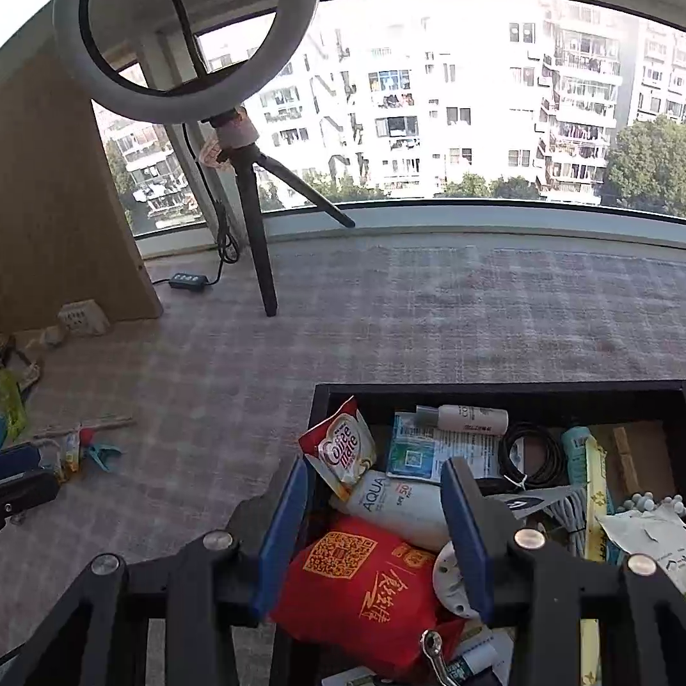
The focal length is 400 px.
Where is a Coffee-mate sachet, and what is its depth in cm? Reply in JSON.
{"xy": [343, 449], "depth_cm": 27.8}
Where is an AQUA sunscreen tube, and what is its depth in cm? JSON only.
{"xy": [404, 503], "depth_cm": 26.0}
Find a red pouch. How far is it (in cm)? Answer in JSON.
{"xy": [365, 583], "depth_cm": 19.7}
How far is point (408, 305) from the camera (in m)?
0.408
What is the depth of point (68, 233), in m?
0.380
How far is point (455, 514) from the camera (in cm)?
9.8
